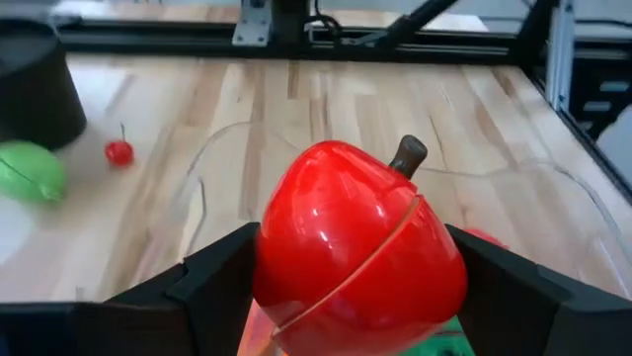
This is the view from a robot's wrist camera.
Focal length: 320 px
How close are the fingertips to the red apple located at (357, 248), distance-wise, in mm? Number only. 42
